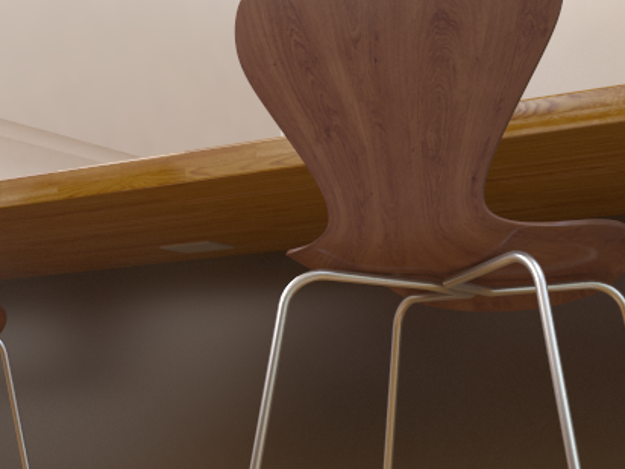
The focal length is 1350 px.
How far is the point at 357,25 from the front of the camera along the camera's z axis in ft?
4.75

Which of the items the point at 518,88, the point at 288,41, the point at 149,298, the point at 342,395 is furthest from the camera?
the point at 149,298

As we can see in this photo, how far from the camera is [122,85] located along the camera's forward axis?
20.0 ft

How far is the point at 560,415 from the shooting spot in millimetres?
1307

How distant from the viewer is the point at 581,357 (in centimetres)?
243

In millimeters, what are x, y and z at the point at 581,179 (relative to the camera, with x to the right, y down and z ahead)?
(415, -84, 2074)

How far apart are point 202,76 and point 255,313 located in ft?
13.3

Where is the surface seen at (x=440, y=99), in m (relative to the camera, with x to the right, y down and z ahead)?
(0.13, -0.14, 1.41)

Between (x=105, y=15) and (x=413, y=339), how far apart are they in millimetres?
3806

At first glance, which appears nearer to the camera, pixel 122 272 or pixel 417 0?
pixel 417 0

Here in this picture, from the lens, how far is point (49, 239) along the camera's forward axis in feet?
8.29

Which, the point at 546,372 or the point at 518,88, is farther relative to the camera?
the point at 546,372

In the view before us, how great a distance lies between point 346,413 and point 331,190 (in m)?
1.24

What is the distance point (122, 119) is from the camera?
6069 mm

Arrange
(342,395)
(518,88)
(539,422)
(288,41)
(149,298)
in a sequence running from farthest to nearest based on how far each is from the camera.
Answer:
(149,298) → (342,395) → (539,422) → (288,41) → (518,88)

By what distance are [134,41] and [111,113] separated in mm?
410

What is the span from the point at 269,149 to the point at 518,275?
52 cm

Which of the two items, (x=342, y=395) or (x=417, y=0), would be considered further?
(x=342, y=395)

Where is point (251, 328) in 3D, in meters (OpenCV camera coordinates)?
(-0.13, 0.19, 2.78)

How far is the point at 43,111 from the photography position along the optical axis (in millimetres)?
5593

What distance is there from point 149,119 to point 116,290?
11.1 feet

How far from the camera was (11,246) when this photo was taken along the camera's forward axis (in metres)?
2.61

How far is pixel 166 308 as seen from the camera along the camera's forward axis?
2.89m
